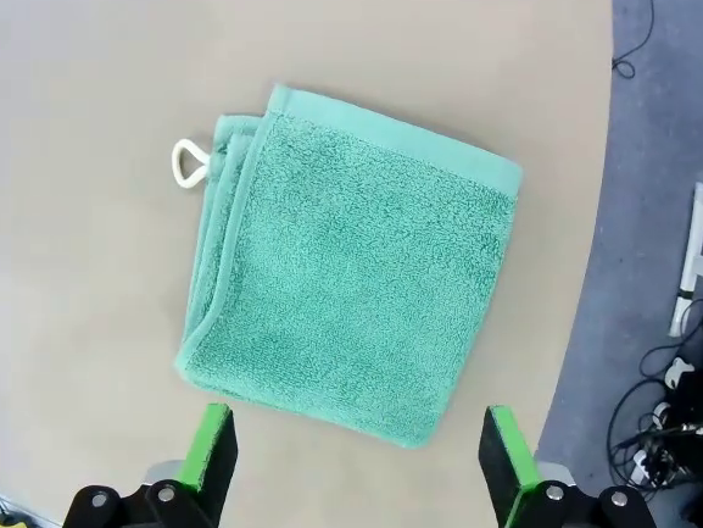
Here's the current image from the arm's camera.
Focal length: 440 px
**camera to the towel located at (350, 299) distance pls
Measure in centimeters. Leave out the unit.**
24.8

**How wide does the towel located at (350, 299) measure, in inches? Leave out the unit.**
7.0

